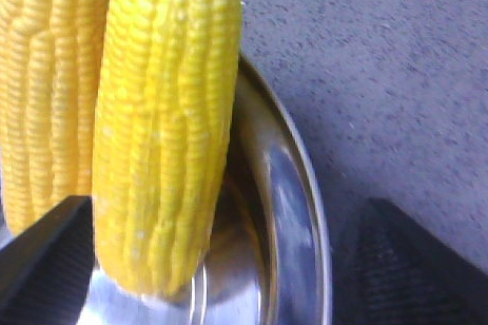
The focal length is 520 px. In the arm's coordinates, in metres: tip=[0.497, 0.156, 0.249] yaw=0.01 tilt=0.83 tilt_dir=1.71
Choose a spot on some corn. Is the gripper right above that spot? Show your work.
Corn: at (168, 83)
Where the gripper would land: (261, 296)
Error right in the picture ≈ -0.022 m
Error up in the picture ≈ 0.053 m
Picture right, in the arm's axes = (cos(yaw), sin(yaw)) = (cos(0.01), sin(0.01)) = (1.000, 0.010)
Picture up, in the arm's axes = (-sin(yaw), cos(yaw)) = (-0.010, 1.000)
Move = error right × picture right + error up × picture up = -0.022 × (1.000, 0.010) + 0.053 × (-0.010, 1.000) = (-0.023, 0.053) m
Target = tip + move = (0.497, 0.156) + (-0.023, 0.053) = (0.474, 0.209) m
Distance to move = √((-0.023)² + 0.053²) = 0.058 m
Lined up (within 0.02 m)? 0.058 ≥ 0.02, so no
